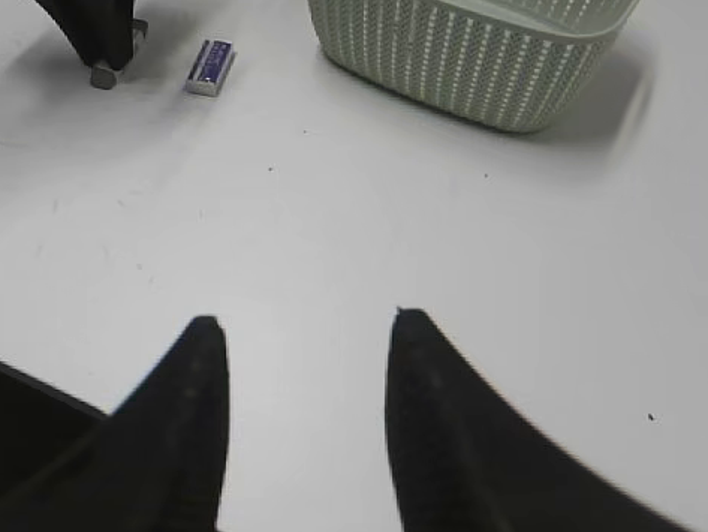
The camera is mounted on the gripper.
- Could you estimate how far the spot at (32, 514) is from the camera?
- 6.7 centimetres
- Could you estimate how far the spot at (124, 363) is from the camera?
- 36.4 centimetres
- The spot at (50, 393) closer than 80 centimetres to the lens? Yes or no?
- yes
